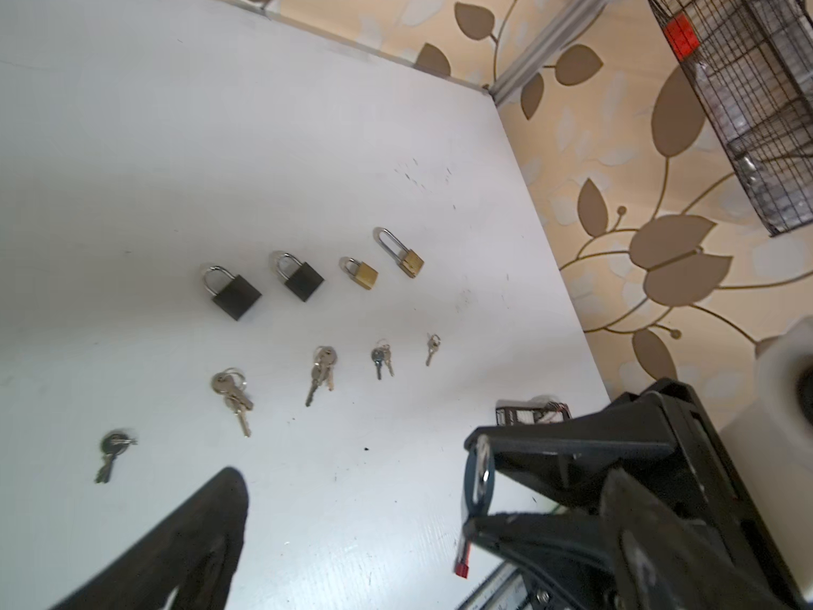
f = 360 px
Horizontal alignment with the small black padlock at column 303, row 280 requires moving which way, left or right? Left.
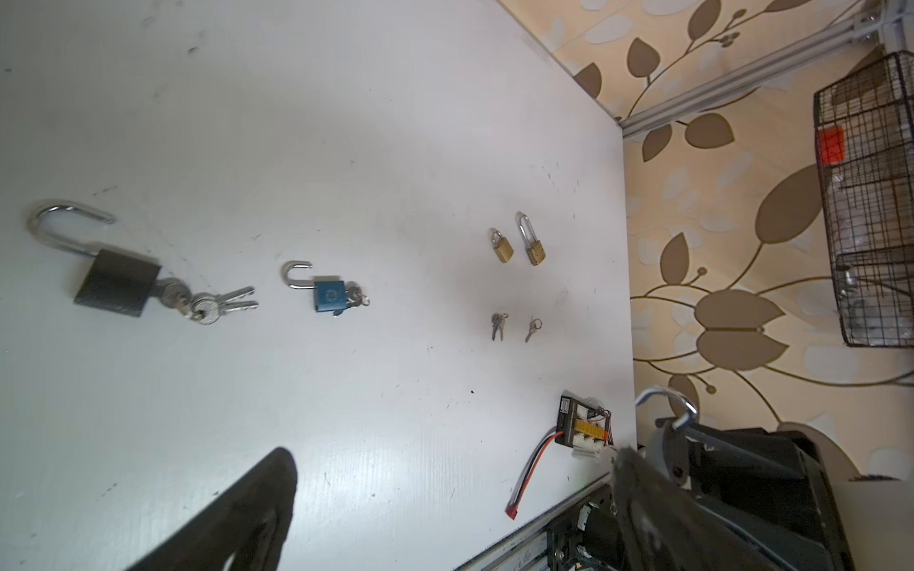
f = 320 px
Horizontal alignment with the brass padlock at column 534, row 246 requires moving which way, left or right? Right.
